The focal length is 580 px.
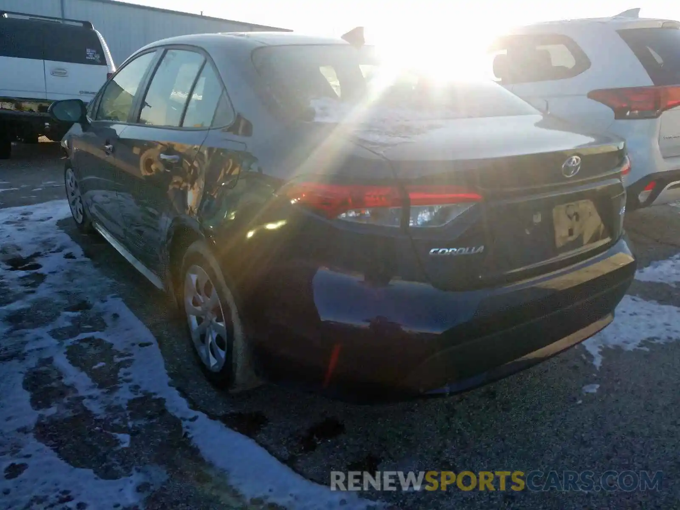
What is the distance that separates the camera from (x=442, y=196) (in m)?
1.86

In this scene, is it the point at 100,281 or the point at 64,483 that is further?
the point at 100,281

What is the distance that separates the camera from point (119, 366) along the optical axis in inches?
113

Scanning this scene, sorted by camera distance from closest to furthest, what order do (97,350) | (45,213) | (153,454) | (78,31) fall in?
(153,454)
(97,350)
(45,213)
(78,31)

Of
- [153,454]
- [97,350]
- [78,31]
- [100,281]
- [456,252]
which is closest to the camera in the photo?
[456,252]

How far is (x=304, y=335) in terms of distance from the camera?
79.2 inches

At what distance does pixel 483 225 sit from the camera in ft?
6.26

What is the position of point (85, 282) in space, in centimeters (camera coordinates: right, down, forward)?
(-175, 19, 398)

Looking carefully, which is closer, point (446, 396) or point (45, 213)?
point (446, 396)

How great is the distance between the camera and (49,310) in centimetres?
350

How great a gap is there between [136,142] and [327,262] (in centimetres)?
178

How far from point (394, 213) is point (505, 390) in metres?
1.34

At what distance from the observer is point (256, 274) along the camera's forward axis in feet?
7.00

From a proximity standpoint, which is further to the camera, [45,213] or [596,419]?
[45,213]

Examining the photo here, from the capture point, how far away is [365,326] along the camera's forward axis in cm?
188

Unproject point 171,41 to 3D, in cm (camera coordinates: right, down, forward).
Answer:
(-95, -120, 326)

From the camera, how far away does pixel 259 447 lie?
231cm

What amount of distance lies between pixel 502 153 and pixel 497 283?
1.48 feet

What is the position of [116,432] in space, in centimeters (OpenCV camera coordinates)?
(-92, 73, 238)

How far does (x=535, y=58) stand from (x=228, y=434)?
4.39 meters

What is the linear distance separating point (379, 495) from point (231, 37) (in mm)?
2164

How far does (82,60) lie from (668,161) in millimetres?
8063

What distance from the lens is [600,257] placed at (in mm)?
2354
